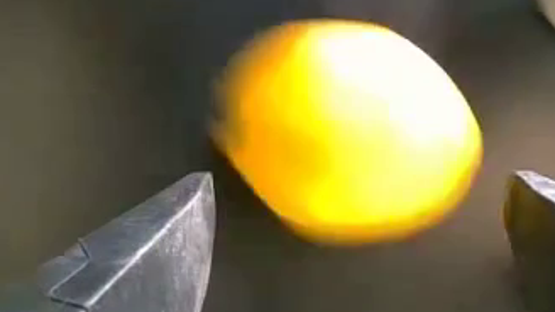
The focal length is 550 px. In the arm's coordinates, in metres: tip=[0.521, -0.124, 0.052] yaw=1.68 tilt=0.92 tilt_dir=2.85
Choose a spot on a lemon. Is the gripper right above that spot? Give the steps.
Lemon: at (344, 131)
Spot straight below the gripper: (360, 200)
Gap right in the picture ≈ -0.007 m
Gap up in the picture ≈ 0.012 m
Picture right, in the arm's axes = (cos(yaw), sin(yaw)) = (cos(1.68), sin(1.68)) = (-0.109, 0.994)
Picture up, in the arm's axes = (-sin(yaw), cos(yaw)) = (-0.994, -0.109)
Move = gap right · picture right + gap up · picture up = -0.007 · (-0.109, 0.994) + 0.012 · (-0.994, -0.109) = (-0.011, -0.008) m
Goal = tip + move = (0.521, -0.124) + (-0.011, -0.008) = (0.510, -0.132) m
Length of the move = √((-0.011)² + (-0.008)²) = 0.014 m
Lined up (within 0.02 m)? 0.014 < 0.02, so yes
